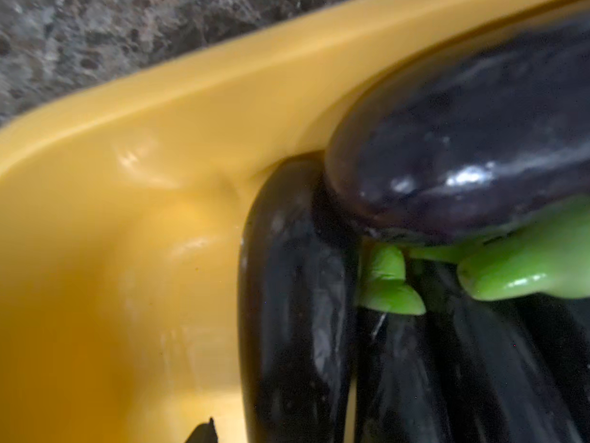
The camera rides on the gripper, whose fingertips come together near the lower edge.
**Based on the wrist camera, what up or down move of the end effector aligns it with the eggplant near (294, 332) (metres)?**
Up by 0.033 meters.

**L/R offset to the eggplant near (294, 332) from the tips (metres)?**
Right by 0.003 meters.

